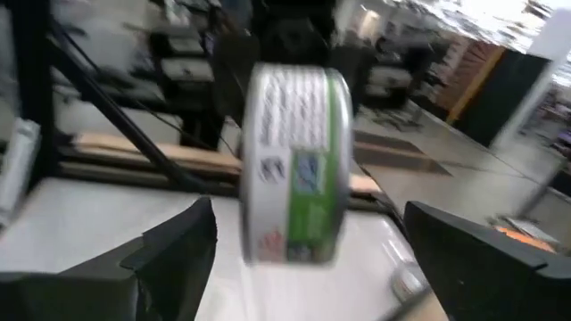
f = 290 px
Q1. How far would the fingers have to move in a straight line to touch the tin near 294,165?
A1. About 0.022 m

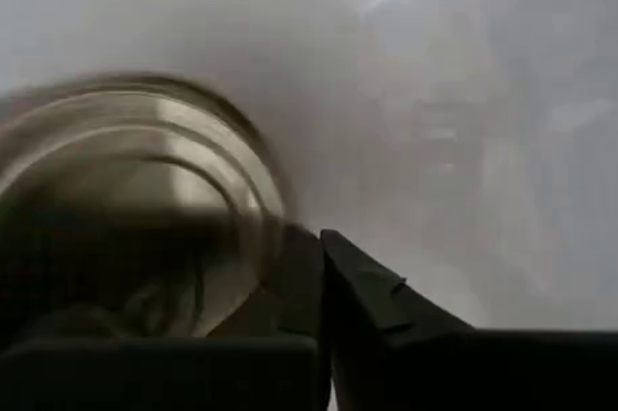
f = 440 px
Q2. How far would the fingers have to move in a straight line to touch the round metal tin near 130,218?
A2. About 0.051 m

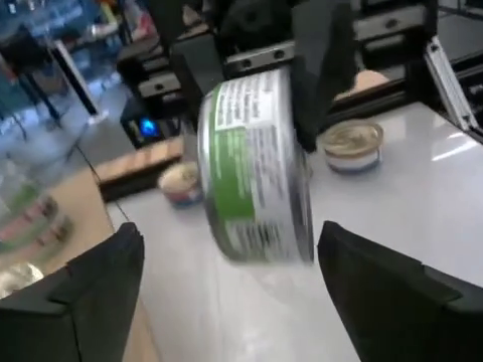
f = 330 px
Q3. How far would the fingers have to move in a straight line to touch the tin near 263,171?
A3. About 0.028 m

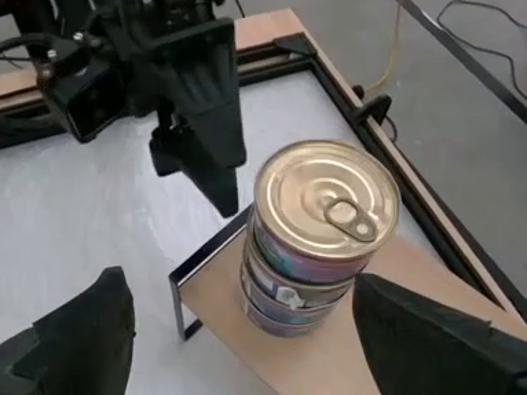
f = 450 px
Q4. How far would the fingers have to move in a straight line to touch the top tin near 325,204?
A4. About 0.150 m

